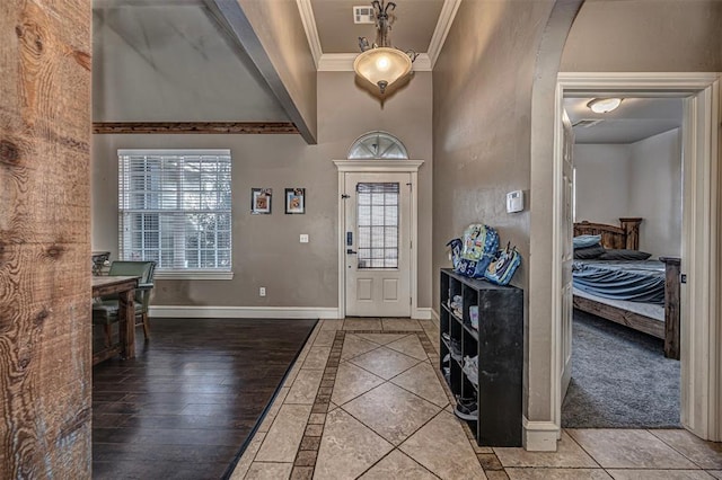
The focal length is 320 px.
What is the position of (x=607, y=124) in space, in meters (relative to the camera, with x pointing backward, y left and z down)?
(-5.52, -4.29, -2.01)

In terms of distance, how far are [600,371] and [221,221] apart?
4753 mm

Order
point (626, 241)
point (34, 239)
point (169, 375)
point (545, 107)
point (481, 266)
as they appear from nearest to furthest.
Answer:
point (34, 239) < point (545, 107) < point (481, 266) < point (169, 375) < point (626, 241)

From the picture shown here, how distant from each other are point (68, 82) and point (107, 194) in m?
5.03

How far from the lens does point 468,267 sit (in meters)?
2.29

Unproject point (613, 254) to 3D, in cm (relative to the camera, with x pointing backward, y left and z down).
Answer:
(-520, -414, 23)

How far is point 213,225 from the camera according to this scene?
181 inches

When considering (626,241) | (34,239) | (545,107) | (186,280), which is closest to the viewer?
(34,239)

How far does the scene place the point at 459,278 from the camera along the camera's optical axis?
2221mm

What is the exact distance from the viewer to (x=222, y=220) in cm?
462

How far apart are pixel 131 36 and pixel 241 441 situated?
13.2ft

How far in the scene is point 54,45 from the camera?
1.96ft

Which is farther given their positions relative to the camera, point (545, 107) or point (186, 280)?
point (186, 280)

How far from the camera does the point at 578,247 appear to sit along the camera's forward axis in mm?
5367

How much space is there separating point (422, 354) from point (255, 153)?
3.43 meters

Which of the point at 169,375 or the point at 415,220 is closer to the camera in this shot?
the point at 169,375

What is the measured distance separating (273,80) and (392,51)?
0.98m

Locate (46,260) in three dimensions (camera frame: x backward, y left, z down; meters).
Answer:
(-0.59, 0.59, 0.04)

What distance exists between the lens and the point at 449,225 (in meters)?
3.49

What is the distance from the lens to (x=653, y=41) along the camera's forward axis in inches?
73.7

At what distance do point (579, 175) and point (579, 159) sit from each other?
336mm

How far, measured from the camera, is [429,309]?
14.4ft

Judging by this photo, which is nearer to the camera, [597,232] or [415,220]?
[415,220]
